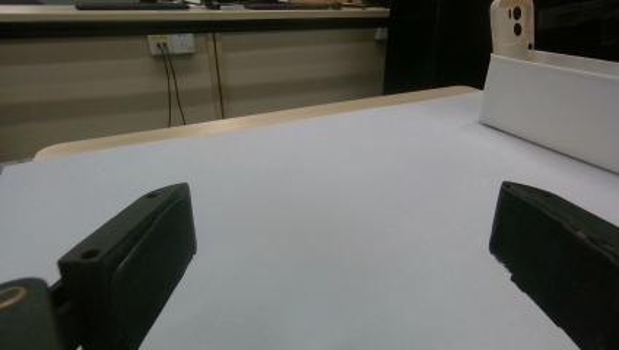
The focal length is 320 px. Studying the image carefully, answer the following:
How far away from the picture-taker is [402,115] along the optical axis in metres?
0.472

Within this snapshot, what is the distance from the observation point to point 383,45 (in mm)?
1790

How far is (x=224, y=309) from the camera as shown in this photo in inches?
7.22

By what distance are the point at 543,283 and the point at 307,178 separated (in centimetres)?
24.5

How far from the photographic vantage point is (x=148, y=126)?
135.4 cm

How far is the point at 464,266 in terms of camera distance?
0.716 feet

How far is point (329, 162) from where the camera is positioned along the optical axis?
341 millimetres

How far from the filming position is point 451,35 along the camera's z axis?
132.7cm

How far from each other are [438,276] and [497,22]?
363 mm

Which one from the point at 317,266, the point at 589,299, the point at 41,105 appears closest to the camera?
the point at 589,299

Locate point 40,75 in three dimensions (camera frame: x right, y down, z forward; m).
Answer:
(-0.948, -0.352, 1.108)

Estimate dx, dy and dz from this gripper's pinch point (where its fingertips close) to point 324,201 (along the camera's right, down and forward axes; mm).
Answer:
(4, 18, 167)

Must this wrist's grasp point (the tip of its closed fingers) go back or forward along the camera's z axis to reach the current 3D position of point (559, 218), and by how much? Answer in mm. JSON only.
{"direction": "back", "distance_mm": 42}

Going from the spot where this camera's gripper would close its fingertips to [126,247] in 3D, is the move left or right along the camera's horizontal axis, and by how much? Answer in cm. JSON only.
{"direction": "left", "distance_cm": 4.7}

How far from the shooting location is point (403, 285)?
20.2 cm

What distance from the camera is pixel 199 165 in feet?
1.074

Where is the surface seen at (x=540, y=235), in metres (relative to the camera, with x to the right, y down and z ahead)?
(0.055, 0.015, 0.074)

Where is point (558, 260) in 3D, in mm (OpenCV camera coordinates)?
(56, 19, 70)

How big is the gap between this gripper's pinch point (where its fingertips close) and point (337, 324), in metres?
0.101

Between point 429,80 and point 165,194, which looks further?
point 429,80

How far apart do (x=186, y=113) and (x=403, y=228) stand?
1.357 m

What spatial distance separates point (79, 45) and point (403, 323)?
4.587 ft

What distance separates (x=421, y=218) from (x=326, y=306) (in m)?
0.120

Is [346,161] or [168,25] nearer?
[346,161]

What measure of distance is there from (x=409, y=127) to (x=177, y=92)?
1.194 m

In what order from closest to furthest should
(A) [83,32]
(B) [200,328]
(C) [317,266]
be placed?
(B) [200,328], (C) [317,266], (A) [83,32]
